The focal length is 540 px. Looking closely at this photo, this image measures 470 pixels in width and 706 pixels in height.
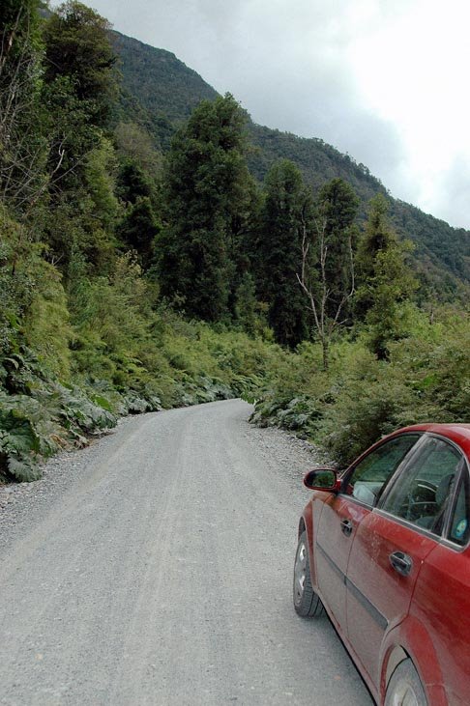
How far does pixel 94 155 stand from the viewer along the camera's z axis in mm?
28531

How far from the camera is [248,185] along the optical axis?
154 feet

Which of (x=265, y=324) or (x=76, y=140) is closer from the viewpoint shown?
(x=76, y=140)

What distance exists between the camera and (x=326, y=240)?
2602 centimetres

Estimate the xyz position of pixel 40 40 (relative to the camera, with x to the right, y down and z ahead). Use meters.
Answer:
(-7.18, -11.54, 20.05)

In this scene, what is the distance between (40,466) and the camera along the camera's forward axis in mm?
9828

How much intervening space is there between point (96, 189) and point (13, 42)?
13197mm

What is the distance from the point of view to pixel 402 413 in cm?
796

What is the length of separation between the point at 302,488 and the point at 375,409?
1837 mm

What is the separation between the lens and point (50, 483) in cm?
892

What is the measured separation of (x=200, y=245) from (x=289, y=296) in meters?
11.0

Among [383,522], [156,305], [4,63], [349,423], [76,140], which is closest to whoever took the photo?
[383,522]

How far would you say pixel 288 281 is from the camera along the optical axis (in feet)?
165

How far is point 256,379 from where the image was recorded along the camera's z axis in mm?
38000

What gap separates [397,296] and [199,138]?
31.2m

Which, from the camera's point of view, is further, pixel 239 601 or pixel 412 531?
pixel 239 601

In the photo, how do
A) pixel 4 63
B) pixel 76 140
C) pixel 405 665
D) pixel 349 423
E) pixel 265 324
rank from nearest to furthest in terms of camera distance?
pixel 405 665 < pixel 349 423 < pixel 4 63 < pixel 76 140 < pixel 265 324

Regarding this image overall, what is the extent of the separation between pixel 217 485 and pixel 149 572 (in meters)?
3.90

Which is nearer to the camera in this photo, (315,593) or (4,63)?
(315,593)

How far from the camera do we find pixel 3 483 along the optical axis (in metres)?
8.58

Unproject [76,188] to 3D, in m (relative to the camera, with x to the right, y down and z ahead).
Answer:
(-7.90, -8.22, 27.20)

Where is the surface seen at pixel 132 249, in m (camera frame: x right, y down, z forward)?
(-8.10, -8.22, 43.22)

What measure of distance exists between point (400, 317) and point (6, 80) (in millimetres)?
15734
